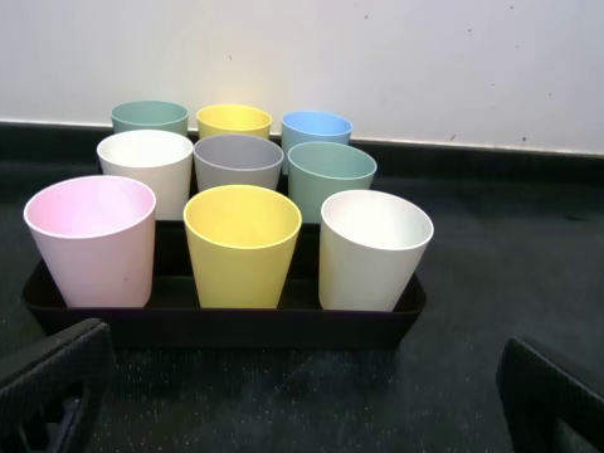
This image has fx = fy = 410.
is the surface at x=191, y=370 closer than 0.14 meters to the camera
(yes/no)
no
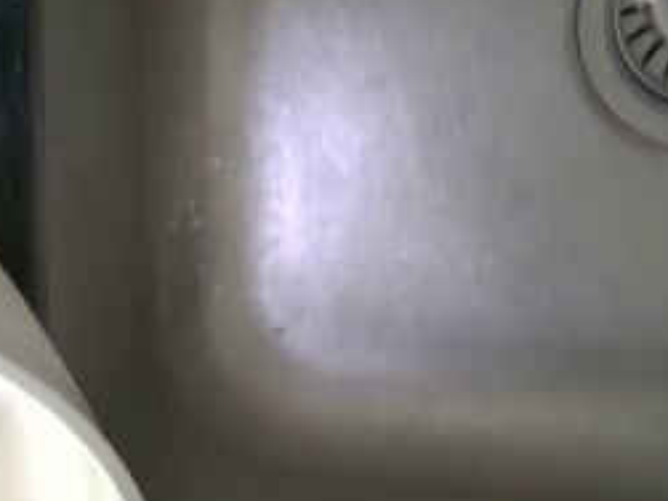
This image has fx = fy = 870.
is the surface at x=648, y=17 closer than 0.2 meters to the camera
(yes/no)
no
